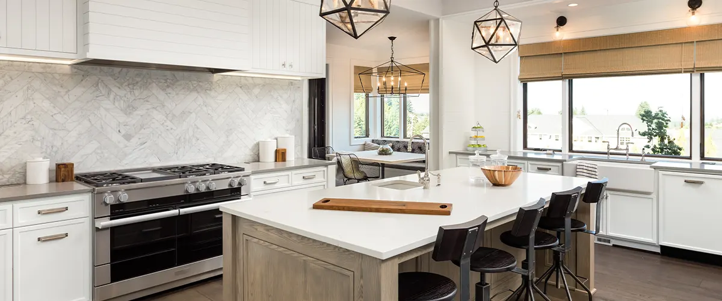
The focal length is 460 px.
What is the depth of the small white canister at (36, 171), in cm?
333.2
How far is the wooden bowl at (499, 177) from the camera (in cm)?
330.7
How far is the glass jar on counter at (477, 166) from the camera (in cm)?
372.7
